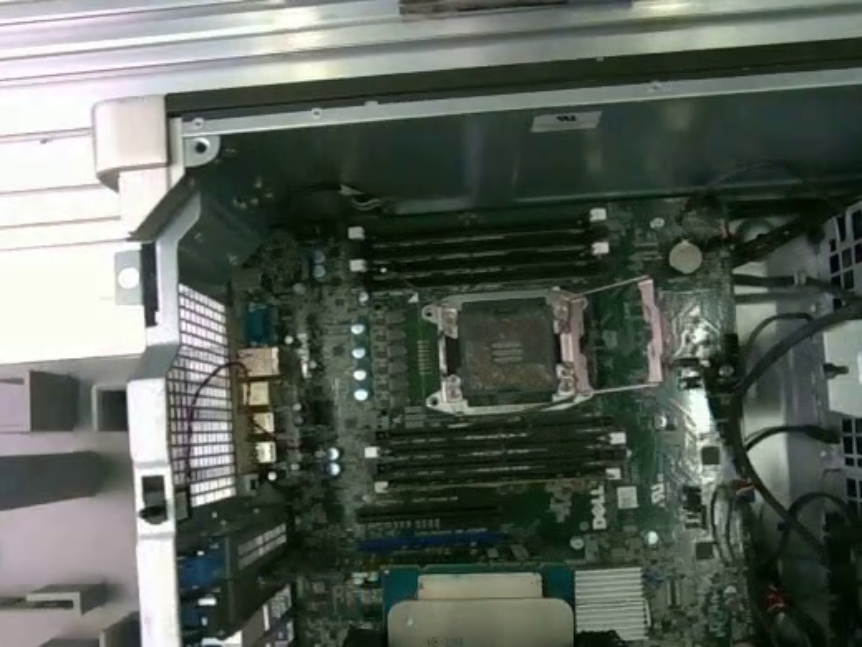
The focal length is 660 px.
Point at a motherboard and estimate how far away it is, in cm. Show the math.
Pixel: (468, 397)
Edges: (241, 464), (718, 441)
Span in pixels = √((718 − 241)² + (464 − 441)²) = 478 px
Physical span ≈ 29.3 cm
Depth = focal length × physical span / span in pixels = 660 × 29.3 / 478 = 40.5 cm
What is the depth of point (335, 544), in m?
0.414
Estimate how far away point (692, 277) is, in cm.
40.9
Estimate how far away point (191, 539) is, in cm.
30.6
